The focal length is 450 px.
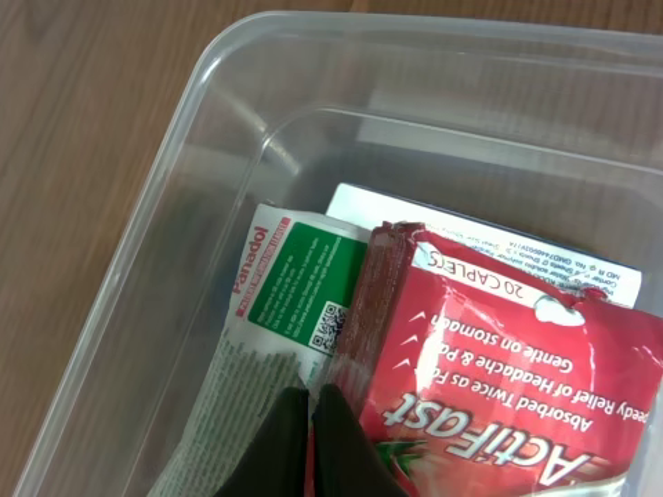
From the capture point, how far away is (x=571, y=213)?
174 millimetres

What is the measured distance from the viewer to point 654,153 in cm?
16.9

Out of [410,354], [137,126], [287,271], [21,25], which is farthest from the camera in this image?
[21,25]

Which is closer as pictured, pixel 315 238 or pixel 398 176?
pixel 315 238

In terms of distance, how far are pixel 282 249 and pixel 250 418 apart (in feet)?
0.15

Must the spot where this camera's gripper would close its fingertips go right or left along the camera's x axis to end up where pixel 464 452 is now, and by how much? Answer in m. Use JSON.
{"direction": "right", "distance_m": 0.033}

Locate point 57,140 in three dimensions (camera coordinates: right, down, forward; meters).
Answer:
(-0.180, -0.071, 0.281)

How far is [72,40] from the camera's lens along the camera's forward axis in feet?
0.99

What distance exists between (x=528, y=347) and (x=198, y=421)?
0.296 ft

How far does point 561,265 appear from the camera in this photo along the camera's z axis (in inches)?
4.77

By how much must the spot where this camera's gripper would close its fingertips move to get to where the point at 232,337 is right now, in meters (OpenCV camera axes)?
(-0.020, -0.009, 0.030)

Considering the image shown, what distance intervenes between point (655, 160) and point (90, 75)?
31.2cm

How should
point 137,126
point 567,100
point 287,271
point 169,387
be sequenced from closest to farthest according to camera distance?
point 287,271 → point 567,100 → point 169,387 → point 137,126

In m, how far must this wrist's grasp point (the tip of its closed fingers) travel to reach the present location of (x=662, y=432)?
0.13

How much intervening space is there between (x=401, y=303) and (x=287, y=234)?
5.0 cm

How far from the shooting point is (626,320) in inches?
3.76

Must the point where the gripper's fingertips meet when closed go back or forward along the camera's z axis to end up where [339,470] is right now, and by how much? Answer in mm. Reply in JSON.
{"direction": "back", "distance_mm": 34}

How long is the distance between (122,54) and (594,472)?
31.5 centimetres

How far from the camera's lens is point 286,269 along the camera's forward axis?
4.88 inches

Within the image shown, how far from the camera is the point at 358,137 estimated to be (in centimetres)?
20.9

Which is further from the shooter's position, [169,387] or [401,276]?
[169,387]

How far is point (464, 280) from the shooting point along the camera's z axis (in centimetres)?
8.9

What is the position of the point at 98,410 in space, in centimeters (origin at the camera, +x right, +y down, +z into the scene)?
(-11.9, 8.3, 22.1)

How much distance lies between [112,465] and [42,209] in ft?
0.54

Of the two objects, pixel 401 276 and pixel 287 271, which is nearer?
pixel 401 276

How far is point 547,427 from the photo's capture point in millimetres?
89

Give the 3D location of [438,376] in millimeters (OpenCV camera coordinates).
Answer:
(20, 25, 87)
